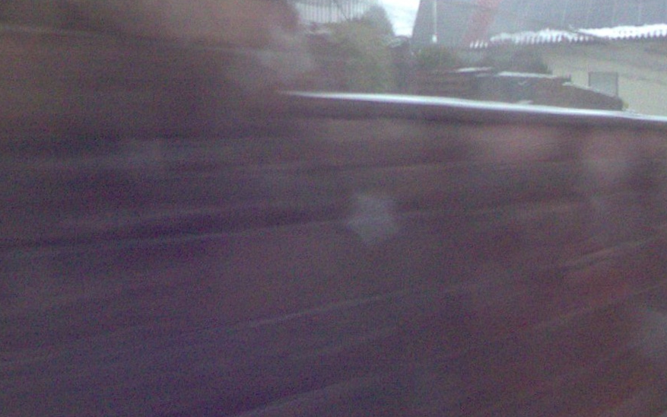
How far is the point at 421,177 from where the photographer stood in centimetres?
265

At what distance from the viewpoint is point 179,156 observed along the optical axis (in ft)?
6.25

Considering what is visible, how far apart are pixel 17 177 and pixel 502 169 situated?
6.41 feet

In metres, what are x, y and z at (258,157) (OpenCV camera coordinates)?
(-0.22, -0.14, 2.16)

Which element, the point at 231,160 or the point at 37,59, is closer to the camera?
the point at 37,59

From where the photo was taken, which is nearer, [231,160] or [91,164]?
[91,164]

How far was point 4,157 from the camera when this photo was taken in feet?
5.30

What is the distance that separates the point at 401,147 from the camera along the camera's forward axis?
2591 mm

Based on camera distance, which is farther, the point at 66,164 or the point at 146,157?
the point at 146,157

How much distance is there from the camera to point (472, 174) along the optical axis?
289 cm

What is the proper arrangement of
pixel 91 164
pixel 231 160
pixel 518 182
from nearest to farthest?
pixel 91 164 → pixel 231 160 → pixel 518 182

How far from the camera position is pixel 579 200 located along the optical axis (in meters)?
3.48

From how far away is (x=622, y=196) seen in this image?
3845 millimetres

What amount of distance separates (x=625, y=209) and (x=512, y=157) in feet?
3.49

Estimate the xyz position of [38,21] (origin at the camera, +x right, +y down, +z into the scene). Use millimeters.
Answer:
(-681, -414, 1663)

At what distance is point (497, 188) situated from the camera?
2958mm

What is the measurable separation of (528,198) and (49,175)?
2.06 meters

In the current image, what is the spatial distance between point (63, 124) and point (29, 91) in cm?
11

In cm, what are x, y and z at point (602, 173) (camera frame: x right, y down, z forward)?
(127, -17, 369)

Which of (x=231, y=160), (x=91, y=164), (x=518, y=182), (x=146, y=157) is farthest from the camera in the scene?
(x=518, y=182)

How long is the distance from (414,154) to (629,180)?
1.75 metres

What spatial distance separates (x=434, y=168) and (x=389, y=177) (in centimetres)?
25

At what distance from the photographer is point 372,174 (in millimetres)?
2475
